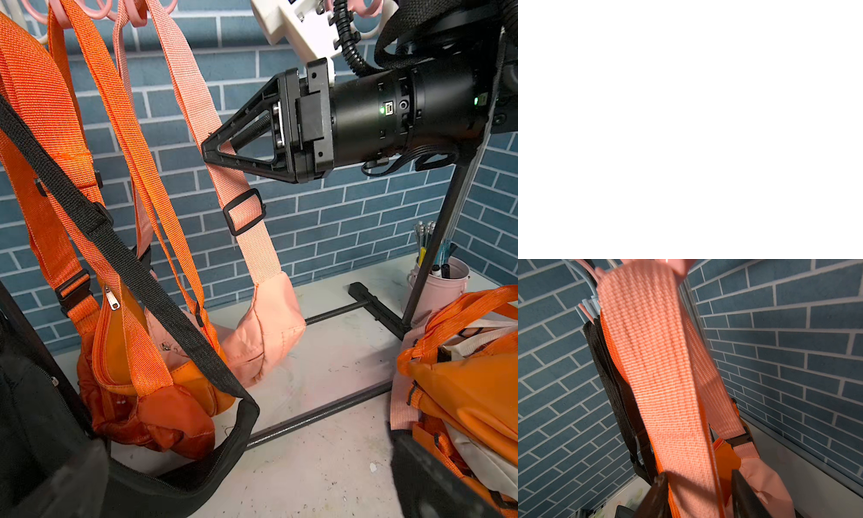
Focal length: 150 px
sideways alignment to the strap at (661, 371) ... left: 1.6 cm
